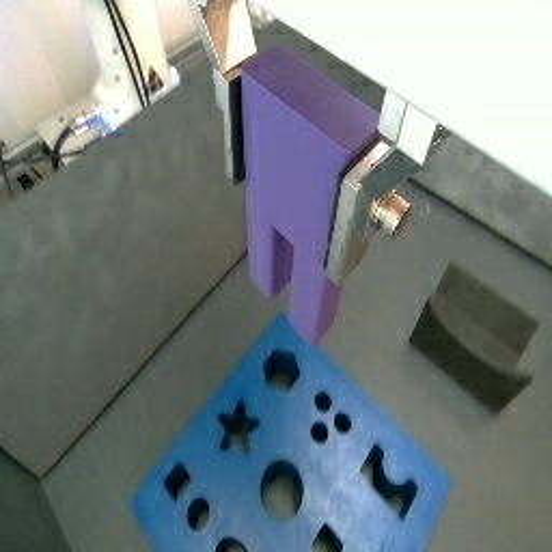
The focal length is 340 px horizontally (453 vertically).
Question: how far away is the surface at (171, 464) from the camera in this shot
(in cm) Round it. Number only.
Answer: 35

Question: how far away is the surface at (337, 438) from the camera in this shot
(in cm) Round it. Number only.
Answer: 35

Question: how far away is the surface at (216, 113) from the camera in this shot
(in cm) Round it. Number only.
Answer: 50

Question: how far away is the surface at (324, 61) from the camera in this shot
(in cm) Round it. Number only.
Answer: 62

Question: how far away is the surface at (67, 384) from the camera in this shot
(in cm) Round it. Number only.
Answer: 40

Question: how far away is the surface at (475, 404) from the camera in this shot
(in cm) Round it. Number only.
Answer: 42

